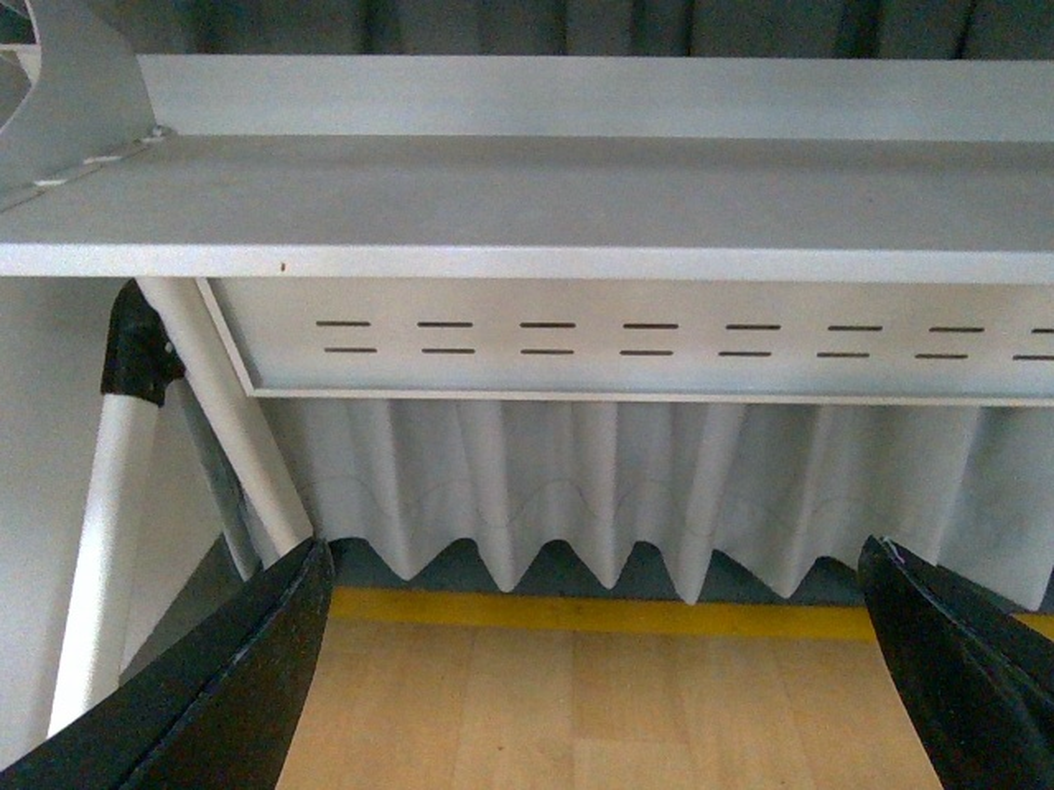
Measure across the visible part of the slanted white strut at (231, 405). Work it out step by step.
Real size: about 4.0 cm
Edge pixels: (207, 417), (248, 397)
Size in pixels = sqrt((248 - 207)^2 + (417 - 397)^2) = 46 px
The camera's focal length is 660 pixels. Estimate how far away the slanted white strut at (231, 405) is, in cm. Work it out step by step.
Distance from the camera = focal length * real size / size in pixels = 660 * 4.0 / 46 = 57.4 cm
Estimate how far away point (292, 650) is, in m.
0.09
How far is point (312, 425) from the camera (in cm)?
71.6
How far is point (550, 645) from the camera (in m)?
0.81
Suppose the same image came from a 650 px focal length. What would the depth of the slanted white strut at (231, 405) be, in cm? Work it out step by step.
Distance from the camera = focal length * real size / size in pixels = 650 * 4.0 / 46 = 56.5 cm
